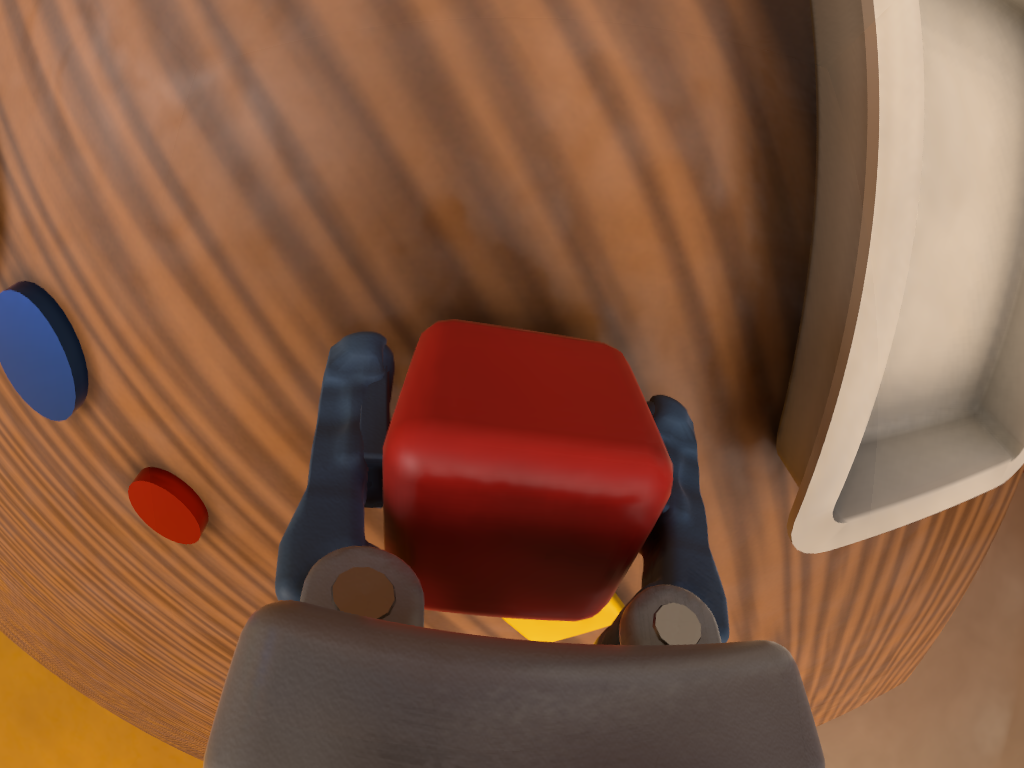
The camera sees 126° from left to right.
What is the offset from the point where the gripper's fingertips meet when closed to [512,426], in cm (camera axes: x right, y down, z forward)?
(-0.1, 0.3, -4.8)

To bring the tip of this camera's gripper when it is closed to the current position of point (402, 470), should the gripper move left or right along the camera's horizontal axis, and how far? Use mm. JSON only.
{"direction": "left", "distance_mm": 18}

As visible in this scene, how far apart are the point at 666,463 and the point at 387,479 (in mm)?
47

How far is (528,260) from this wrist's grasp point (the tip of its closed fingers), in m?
0.040

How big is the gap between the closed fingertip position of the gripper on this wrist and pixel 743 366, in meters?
0.084

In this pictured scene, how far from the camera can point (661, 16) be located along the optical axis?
91mm

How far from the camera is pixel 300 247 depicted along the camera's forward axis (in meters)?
0.124

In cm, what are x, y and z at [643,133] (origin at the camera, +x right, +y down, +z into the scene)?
(3.5, -6.7, 10.9)

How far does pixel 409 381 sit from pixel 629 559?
5.4cm

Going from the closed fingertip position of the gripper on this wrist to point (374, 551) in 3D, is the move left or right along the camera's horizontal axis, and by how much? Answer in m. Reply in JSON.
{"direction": "left", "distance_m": 0.022}

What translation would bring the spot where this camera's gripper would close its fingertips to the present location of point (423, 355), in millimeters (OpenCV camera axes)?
(-18, -10, -31)

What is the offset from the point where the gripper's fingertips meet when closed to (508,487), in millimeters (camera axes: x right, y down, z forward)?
(-1, 12, -51)

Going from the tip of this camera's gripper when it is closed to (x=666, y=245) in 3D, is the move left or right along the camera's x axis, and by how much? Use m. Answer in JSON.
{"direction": "right", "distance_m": 0.044}

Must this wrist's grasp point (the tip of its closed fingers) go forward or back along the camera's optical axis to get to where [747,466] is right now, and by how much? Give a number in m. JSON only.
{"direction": "forward", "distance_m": 0.051}

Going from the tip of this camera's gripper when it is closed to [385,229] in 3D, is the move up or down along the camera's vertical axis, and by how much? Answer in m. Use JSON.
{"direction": "up", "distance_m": 0.047}

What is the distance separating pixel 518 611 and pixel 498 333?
0.061 m

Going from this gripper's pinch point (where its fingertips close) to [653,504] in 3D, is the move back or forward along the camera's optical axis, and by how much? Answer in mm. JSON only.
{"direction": "back", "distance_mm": 48}

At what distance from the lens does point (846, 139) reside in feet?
0.293

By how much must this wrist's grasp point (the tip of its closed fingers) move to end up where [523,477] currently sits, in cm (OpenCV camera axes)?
(0.1, 1.1, -5.2)

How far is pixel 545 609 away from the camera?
0.298ft
